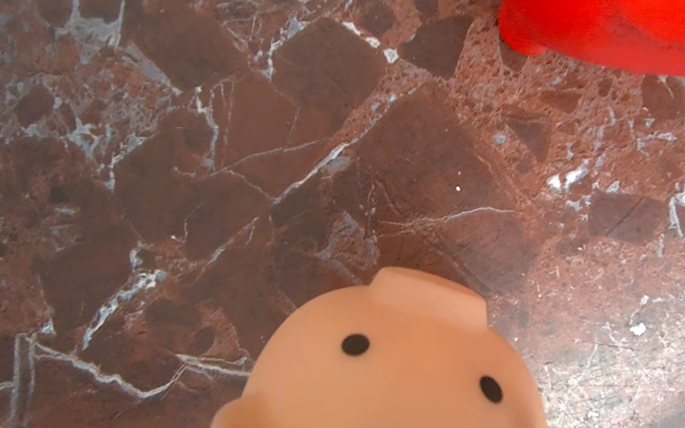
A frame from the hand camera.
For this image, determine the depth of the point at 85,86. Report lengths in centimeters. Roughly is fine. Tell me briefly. The camera is separated from the point at 85,86 by 21 cm.
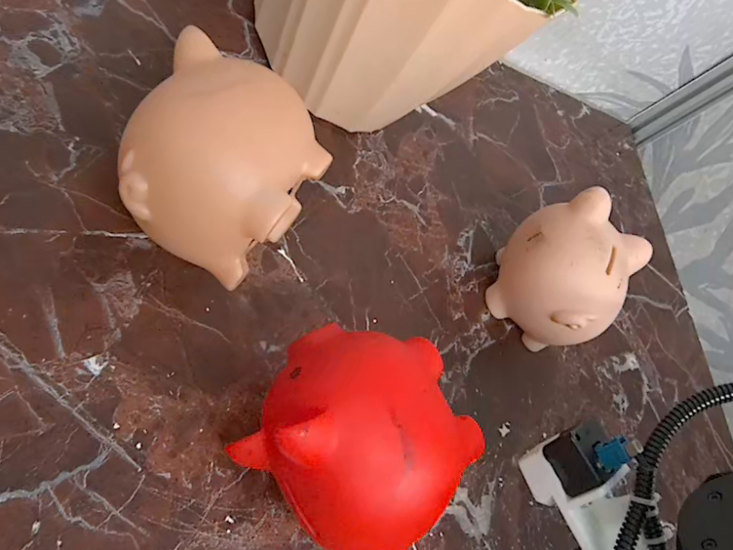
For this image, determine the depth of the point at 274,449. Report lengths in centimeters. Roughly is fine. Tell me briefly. The camera is separated from the point at 274,449 by 34 cm.
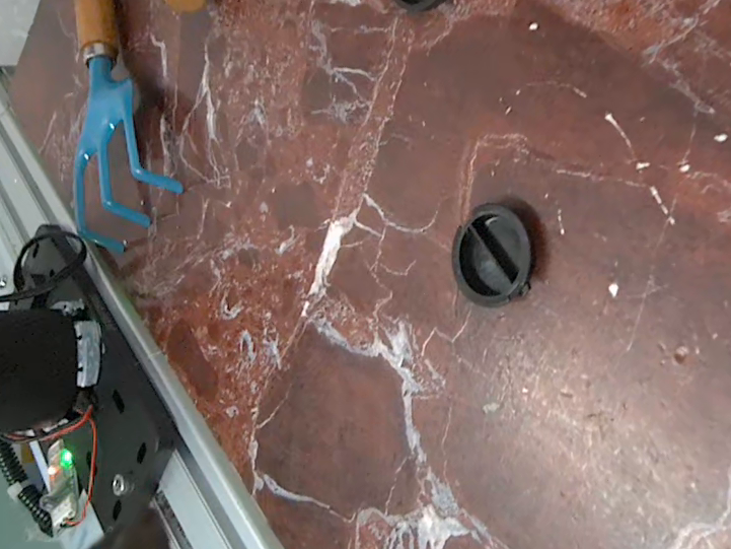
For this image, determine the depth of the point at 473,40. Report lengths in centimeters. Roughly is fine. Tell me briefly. The camera is separated from the point at 473,40 by 27 cm.
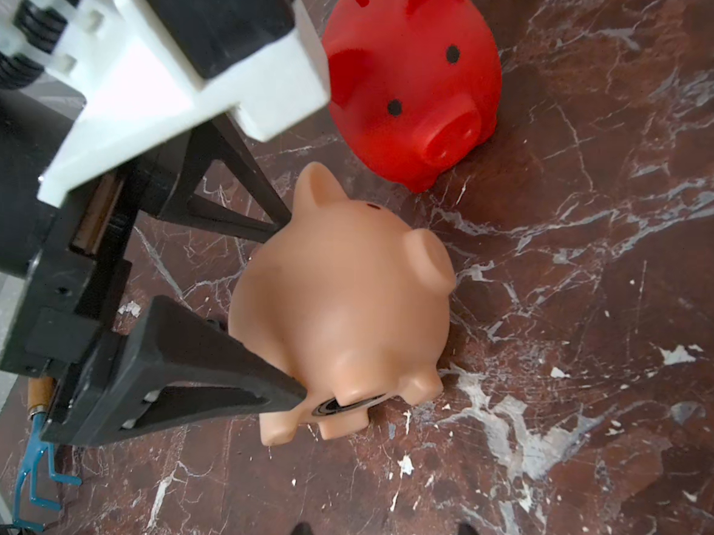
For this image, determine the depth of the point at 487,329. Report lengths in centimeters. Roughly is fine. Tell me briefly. The camera is separated from the point at 487,329 by 23 cm.
